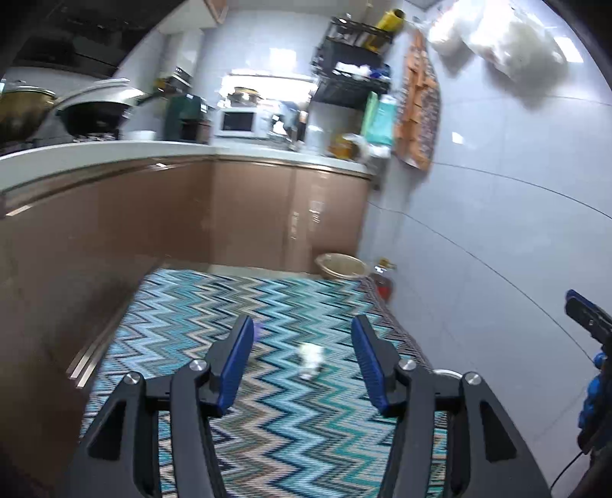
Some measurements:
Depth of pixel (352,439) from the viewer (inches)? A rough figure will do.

10 inches from the camera.

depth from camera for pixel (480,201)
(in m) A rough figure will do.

I'd estimate 0.63 meters.

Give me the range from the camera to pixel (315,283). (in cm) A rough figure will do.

That's 61 centimeters.

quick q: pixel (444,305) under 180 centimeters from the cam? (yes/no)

yes

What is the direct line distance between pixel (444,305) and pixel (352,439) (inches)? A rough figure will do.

That's roughly 29 inches.

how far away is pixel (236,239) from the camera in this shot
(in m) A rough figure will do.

Approximately 1.37 meters.

